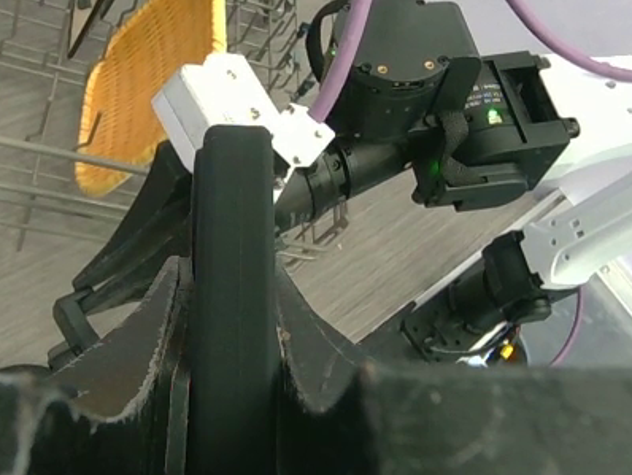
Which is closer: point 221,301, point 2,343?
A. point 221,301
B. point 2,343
A.
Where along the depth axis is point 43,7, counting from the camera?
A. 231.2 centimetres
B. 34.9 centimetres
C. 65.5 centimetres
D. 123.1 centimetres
C.
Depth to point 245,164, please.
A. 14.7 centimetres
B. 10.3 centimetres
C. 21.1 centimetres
B.
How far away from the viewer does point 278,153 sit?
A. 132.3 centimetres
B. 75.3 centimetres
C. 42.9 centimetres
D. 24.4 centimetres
D.
